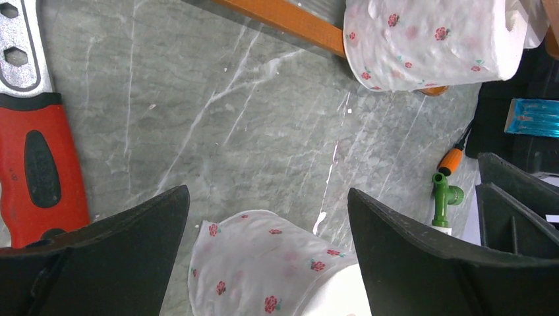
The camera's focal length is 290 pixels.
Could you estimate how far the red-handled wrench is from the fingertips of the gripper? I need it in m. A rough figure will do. 0.12 m in a straight line.
